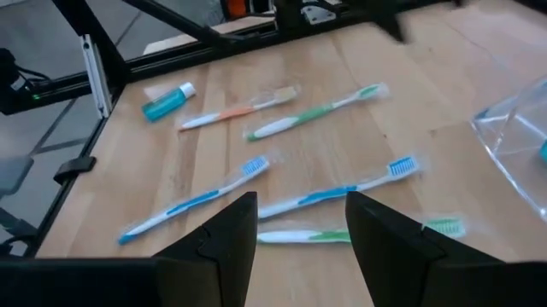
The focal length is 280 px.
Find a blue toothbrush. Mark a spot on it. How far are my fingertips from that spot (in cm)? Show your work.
Where the fingertips would meet: pixel (301, 201), depth ≈ 10.9 cm
Blue toothbrush: pixel (403, 166), depth ≈ 27.0 cm
Forward = object depth − fingertip depth = 27.0 − 10.9 = 16.1 cm
Right of the fingertips ≈ 11.6 cm
Down from the fingertips ≈ -0.7 cm
Straight-line distance = √(forward² + right² + down²) = √(16.1² + 11.6² + (-0.7)²) = 19.9 cm
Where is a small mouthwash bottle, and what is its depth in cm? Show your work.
Location: (158, 107)
Edge pixels: (144, 115), (194, 89)
Span in pixels = √((194 − 144)² + (115 − 89)²) = 56 px
True span ≈ 9.2 cm
Depth = focal length × true span / span in pixels = 280 × 9.2 / 56 = 46.0 cm
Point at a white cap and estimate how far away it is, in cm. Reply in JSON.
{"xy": [186, 88], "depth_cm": 46.4}
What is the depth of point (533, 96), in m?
0.308
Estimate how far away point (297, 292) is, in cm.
22.6
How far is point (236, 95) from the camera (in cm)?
44.6
